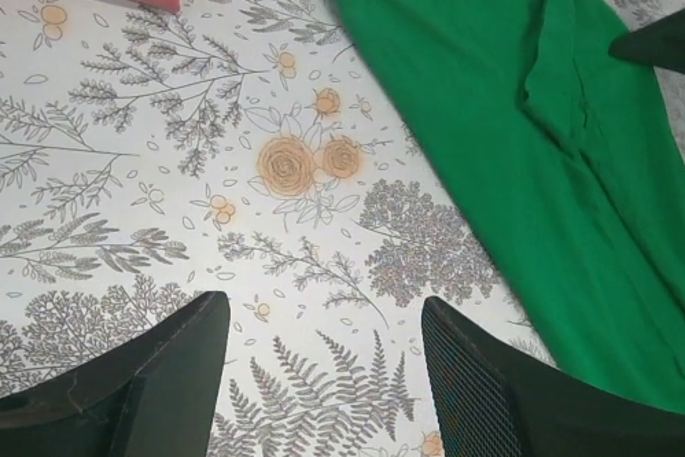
Q1. How far off is the floral table cover at (111, 159) from the hand's fingertips?
A1. ~20.6 cm

Q2. what's the forward distance to the green cloth at (542, 132) from the fingertips along the gripper's axis
A2. ~26.8 cm

Q3. Compared with the jaws, is the green cloth at (542, 132) on the left or the right?
A3. Right

